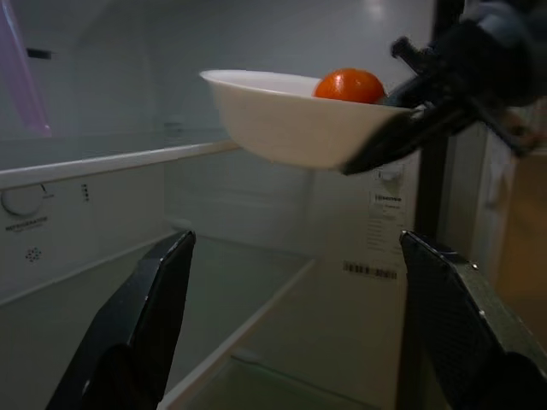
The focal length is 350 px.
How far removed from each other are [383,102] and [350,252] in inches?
9.36

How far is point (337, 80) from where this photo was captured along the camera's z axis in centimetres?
23.5

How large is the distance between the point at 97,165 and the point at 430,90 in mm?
220

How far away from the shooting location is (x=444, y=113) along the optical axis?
0.21m

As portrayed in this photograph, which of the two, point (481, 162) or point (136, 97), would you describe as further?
point (136, 97)

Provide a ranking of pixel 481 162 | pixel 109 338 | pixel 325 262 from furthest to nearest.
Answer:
pixel 325 262 → pixel 481 162 → pixel 109 338

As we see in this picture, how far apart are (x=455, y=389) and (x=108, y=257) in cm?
51.4

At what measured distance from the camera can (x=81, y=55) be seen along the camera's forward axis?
0.43 m

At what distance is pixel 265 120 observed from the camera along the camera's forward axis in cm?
20.9

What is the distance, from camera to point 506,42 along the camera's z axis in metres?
0.19

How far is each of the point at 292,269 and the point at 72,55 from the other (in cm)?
38.8

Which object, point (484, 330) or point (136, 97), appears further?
point (136, 97)

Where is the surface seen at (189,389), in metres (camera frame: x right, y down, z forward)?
(-0.064, 0.136, 0.251)

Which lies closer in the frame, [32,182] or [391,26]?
[32,182]

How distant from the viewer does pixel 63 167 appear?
20.4 centimetres

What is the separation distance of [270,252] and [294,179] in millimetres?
109

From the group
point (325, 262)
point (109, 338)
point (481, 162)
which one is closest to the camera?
point (109, 338)

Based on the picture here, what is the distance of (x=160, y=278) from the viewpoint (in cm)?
7.7

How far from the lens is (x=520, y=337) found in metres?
0.06

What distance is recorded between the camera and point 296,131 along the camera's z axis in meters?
0.21

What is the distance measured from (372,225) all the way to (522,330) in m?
0.35

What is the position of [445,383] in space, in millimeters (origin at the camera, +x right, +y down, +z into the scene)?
(38, 40, 77)

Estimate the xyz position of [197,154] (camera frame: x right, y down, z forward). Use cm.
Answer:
(-6.6, -4.1, 29.2)
